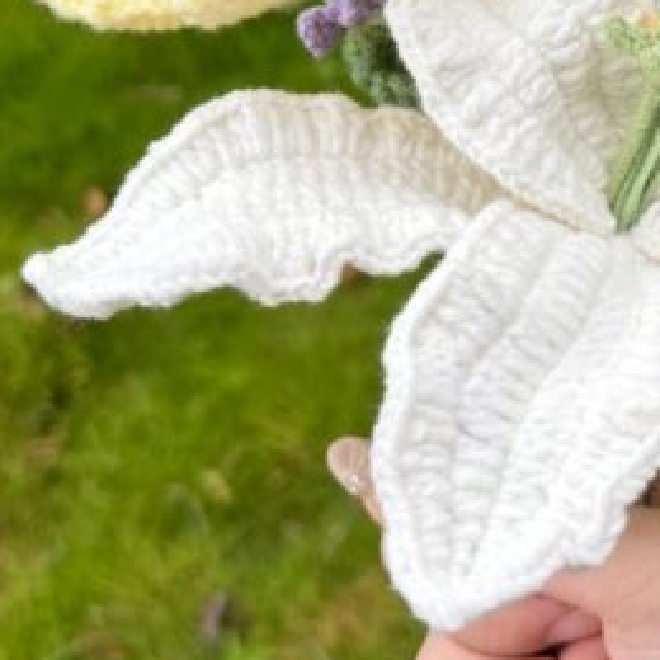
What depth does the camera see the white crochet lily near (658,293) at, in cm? about 42.1 centimeters
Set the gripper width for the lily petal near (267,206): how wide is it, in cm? about 3.8 centimeters
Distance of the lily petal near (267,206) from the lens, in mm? about 416 millimeters
